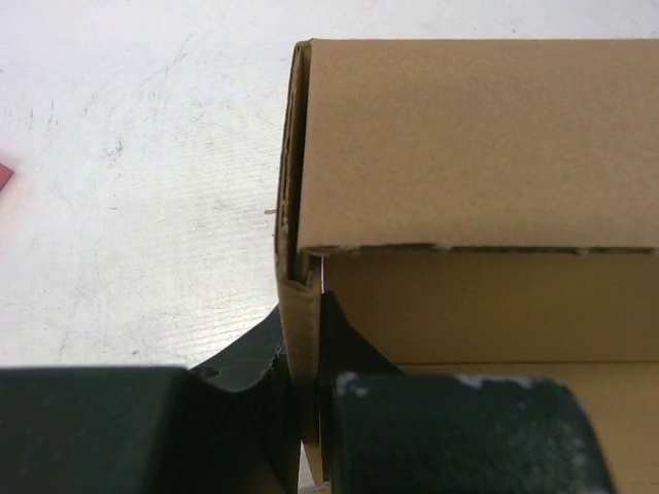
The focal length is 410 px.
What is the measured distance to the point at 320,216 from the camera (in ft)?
0.212

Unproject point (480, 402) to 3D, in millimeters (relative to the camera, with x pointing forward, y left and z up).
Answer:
(33, -12, -12)

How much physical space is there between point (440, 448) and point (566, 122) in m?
0.067

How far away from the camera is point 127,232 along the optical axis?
27.0 centimetres

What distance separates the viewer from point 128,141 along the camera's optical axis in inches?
11.37

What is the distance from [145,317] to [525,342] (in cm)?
22.0

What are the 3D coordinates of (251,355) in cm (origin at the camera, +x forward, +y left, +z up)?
(8.5, 1.6, -2.2)

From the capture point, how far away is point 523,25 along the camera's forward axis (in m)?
0.298

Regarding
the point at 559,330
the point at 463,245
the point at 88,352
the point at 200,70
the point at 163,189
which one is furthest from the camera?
the point at 200,70

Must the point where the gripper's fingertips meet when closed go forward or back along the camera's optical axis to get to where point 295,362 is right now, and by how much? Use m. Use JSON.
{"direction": "back", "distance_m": 0.067}

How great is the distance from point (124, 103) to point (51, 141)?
59mm

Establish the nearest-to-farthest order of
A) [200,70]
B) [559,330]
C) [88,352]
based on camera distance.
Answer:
[559,330], [88,352], [200,70]

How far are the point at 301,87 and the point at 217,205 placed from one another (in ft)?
0.662

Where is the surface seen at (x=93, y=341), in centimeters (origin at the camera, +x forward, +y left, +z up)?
(25.2, 14.7, -5.6)

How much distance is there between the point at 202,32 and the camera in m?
0.312

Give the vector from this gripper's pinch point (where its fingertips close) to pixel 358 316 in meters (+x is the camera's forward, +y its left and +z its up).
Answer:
(0.030, -0.019, -0.011)

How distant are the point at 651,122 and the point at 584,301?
127mm

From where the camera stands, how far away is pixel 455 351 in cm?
20.4

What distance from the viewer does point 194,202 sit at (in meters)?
0.274

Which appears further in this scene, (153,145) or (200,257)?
(153,145)

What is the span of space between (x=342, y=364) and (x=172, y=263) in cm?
21.0

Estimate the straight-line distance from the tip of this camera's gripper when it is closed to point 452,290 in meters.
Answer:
0.061

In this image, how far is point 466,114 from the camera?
7.5 centimetres

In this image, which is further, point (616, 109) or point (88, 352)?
point (88, 352)

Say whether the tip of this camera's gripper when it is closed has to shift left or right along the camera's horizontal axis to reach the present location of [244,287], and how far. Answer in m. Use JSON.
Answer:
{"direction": "left", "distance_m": 0.047}

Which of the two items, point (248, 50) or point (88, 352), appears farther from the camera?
point (248, 50)

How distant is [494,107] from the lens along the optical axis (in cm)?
7.5
